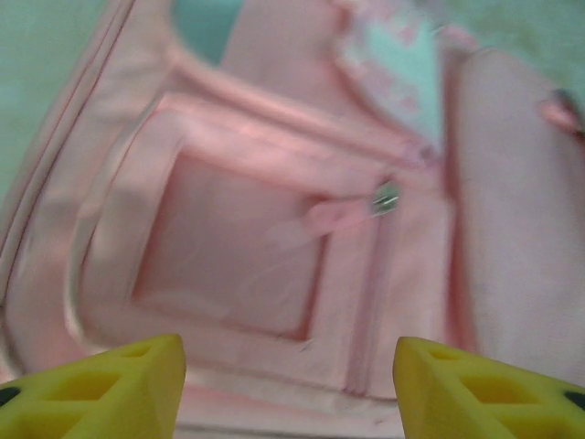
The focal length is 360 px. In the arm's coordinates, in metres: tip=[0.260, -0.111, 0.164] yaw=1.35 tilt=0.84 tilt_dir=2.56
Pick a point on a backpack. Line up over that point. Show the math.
Backpack: at (229, 247)
Where the gripper would land: (238, 348)
Offset right in the picture ≈ -0.006 m
Offset up in the picture ≈ 0.041 m
Picture right, in the arm's axes = (cos(yaw), sin(yaw)) = (cos(1.35), sin(1.35)) = (0.219, 0.976)
Picture up, in the arm's axes = (-sin(yaw), cos(yaw)) = (-0.976, 0.219)
Move = offset right × picture right + offset up × picture up = -0.006 × (0.219, 0.976) + 0.041 × (-0.976, 0.219) = (-0.041, 0.003) m
Goal = tip + move = (0.260, -0.111) + (-0.041, 0.003) = (0.219, -0.108) m
Length of the move = √((-0.041)² + 0.003²) = 0.041 m
Lined up to begin with (within 0.02 m)? 0.041 ≥ 0.02, so no
